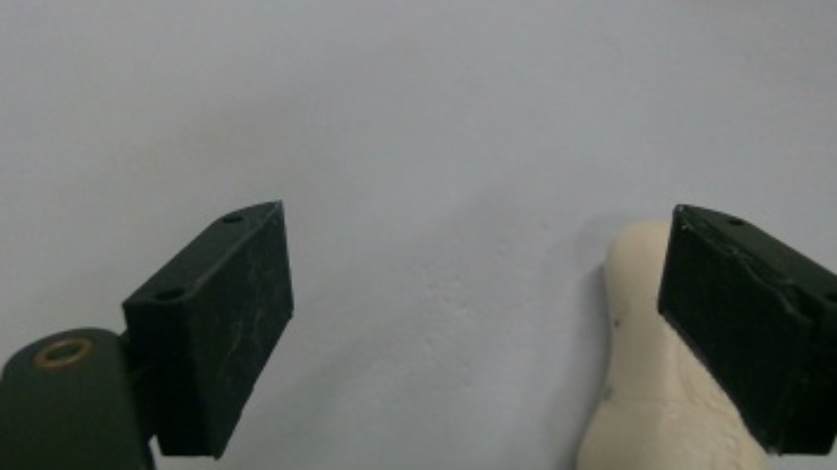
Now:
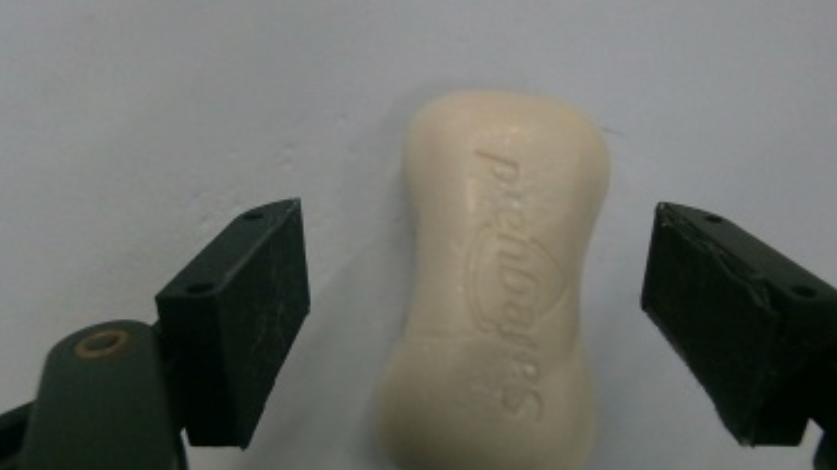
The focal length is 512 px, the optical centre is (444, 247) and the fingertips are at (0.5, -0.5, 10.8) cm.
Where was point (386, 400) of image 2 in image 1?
[596, 458]
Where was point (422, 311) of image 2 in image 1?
[632, 380]
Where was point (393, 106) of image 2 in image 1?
[586, 225]
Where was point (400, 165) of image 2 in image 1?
[593, 270]
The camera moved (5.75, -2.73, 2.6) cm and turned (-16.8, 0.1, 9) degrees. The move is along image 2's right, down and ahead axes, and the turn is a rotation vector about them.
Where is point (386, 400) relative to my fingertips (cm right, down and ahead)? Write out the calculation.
Match in image 1: (596, 458)
Lens distortion: small
Without the rotation = (596, 458) rotated by (16.8, -0.1, -9) degrees = (603, 274)
Parallax in x = 603 - 386 = 217 px
Pixels from centre = 603 - 444 = 159 px
Depth = (focal length × move right - pixels from centre × move ahead) / parallax = (512 × 5.75 - 159 × 2.6) / 217 = (2944 - 413.4) / 217 = 2530.6 / 217 = 11.7 cm
Right of the camera = (x - centre x) × depth / focal length = (386 - 444) × 11.7 / 512 = -1.3 cm
Down from the camera = (y - centre y) × depth / focal length = (400 - 247) × 11.7 / 512 = 3.5 cm
From the fingertips = (right, down, depth) - fingertips = (-1.3, 3.5, 11.7) - (0.5, -0.5, 10.8) = (-1.8, 4.0, 0.9) cm
Between the fingers? no
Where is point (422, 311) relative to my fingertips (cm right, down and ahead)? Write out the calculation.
Match in image 1: (632, 380)
Lens distortion: small
Without the rotation = (632, 380) rotated by (16.8, -0.1, -9) degrees = (633, 198)
Parallax in x = 633 - 422 = 211 px
Pixels from centre = 633 - 444 = 189 px
Depth = (focal length × move right - pixels from centre × move ahead) / parallax = (512 × 5.75 - 189 × 2.6) / 211 = (2944 - 491.4) / 211 = 2452.6 / 211 = 11.6 cm
Right of the camera = (x - centre x) × depth / focal length = (422 - 444) × 11.6 / 512 = -0.5 cm
Down from the camera = (y - centre y) × depth / focal length = (311 - 247) × 11.6 / 512 = 1.4 cm
From the fingertips = (right, down, depth) - fingertips = (-0.5, 1.4, 11.6) - (0.5, -0.5, 10.8) = (-1.0, 1.9, 0.8) cm
Between the fingers? no
